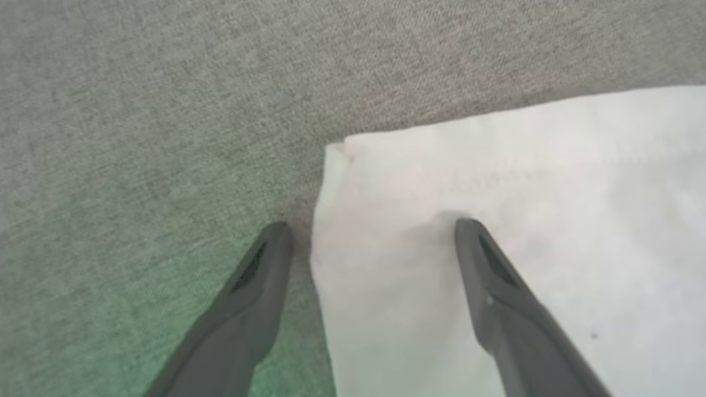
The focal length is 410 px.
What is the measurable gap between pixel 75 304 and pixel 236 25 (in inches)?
3.63

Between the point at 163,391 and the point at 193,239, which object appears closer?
the point at 163,391

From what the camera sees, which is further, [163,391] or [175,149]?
[175,149]

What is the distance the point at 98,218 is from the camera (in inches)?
4.74

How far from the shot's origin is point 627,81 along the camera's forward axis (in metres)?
0.123

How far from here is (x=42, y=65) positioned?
0.421 feet

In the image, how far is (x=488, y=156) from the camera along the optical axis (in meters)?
0.109

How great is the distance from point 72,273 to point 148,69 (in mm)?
62

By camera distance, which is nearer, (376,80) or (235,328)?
(235,328)

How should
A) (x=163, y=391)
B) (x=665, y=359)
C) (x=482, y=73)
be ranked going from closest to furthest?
(x=163, y=391) < (x=665, y=359) < (x=482, y=73)

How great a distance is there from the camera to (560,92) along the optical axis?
4.83 inches

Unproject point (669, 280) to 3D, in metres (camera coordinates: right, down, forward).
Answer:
(0.084, 0.022, 0.105)

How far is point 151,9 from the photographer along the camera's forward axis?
13.1 cm

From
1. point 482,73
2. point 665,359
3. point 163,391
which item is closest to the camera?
point 163,391

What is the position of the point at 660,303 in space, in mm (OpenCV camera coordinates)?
(81, 28, 105)

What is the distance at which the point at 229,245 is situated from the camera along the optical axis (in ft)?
0.387

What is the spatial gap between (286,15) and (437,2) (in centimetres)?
5.0

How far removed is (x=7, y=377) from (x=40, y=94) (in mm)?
80

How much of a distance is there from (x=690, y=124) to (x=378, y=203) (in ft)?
0.303

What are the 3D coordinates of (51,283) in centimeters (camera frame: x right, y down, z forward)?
(-8.2, 2.3, 11.8)

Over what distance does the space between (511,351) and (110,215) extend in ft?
0.358

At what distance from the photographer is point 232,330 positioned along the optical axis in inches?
2.96

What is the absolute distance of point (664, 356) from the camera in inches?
4.05
